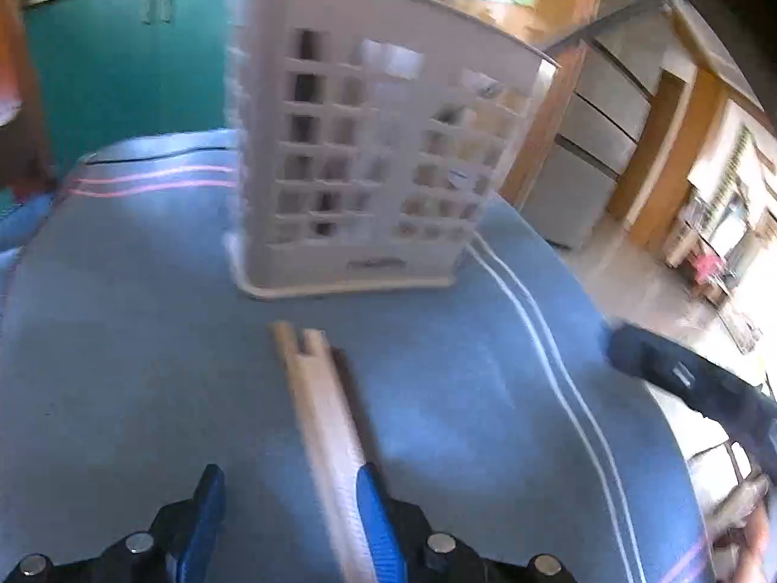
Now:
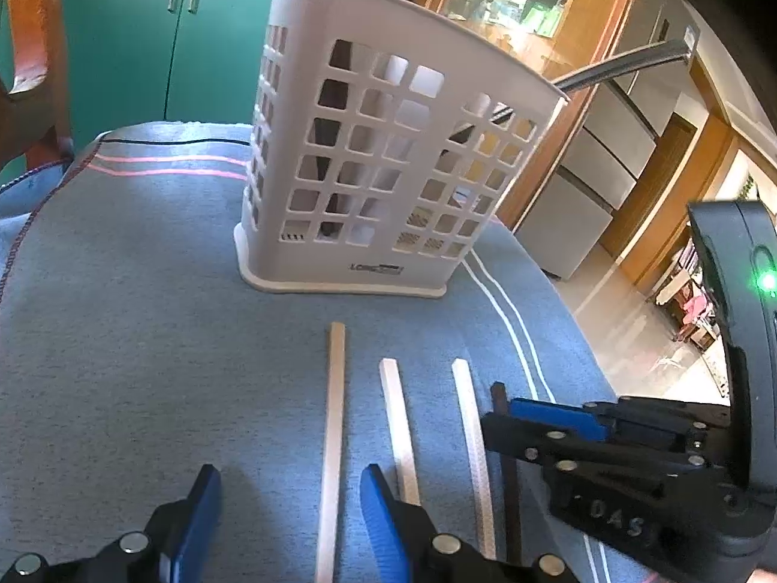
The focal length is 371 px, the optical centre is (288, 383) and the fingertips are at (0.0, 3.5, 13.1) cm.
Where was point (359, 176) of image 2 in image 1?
[345, 170]
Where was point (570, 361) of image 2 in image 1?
[587, 338]
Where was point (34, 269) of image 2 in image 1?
[28, 304]
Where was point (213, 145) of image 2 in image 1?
[198, 155]
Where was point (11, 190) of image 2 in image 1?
[0, 225]
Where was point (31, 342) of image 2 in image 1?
[31, 375]
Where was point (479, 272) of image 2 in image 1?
[485, 254]
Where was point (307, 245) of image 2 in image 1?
[301, 248]
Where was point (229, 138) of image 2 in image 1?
[213, 145]
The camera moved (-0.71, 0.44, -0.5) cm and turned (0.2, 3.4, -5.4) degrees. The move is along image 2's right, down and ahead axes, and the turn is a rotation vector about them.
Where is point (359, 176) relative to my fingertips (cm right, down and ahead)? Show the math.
Same point in image 1: (345, 170)
Lens distortion: large, but it mostly cancels out here
With the camera's turn undone = (345, 170) rotated by (-0.2, -3.4, 5.4) degrees = (342, 179)
Parallax in x = 342 - 359 = -17 px
Pixels from centre = 342 - 288 = 54 px
Depth = (focal length × move right - pixels from centre × move ahead) / parallax = (371 × (-0.71) - 54 × (-0.5)) / (-17) = (-263.41 - (-27)) / (-17) = -236.41 / (-17) = 13.9 cm
Right of the camera ≈ 3.1 cm
Down from the camera ≈ -8.9 cm
From the fingertips = (right, down, depth) - fingertips = (3.1, -8.9, 13.9) - (0.0, 3.5, 13.1) = (3.1, -12.4, 0.8) cm
Between the fingers? no
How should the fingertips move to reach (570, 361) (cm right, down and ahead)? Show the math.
Same point in image 1: (587, 338)
Lens distortion: too large to triangulate
Estimated depth ≈ 20.3 cm
Right of the camera ≈ 19.7 cm
Down from the camera ≈ -1.5 cm
From the fingertips = (right, down, depth) - fingertips = (19.7, -1.5, 20.3) - (0.0, 3.5, 13.1) = (19.7, -5.0, 7.2) cm
Between the fingers? no
